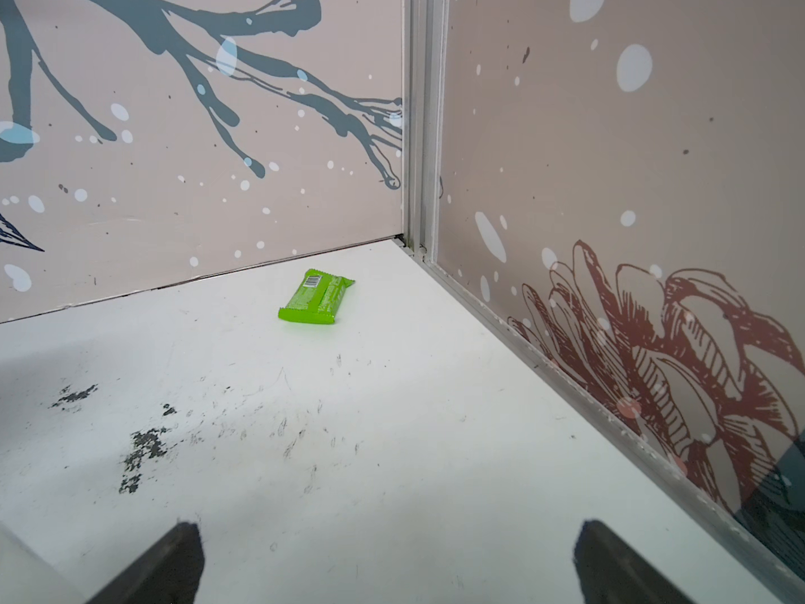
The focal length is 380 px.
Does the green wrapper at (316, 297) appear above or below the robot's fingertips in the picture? Above.
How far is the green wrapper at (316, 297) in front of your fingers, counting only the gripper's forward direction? 277 mm.
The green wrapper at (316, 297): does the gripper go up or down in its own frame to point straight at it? Down.
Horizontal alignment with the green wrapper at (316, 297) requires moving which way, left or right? Left.
